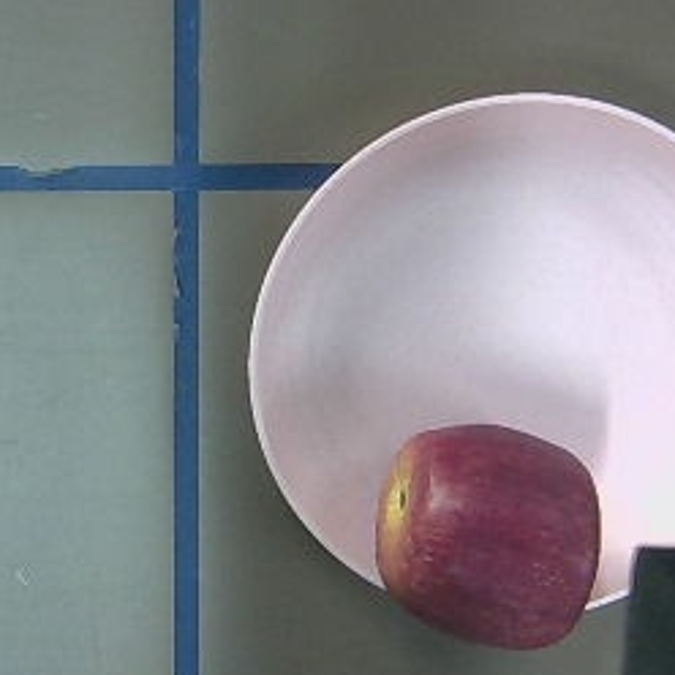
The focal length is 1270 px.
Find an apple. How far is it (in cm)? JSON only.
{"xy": [494, 537], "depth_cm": 42.3}
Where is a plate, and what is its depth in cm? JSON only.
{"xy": [564, 281], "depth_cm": 48.0}
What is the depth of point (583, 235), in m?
0.476
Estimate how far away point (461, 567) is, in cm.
42.6
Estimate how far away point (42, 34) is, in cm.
47.3
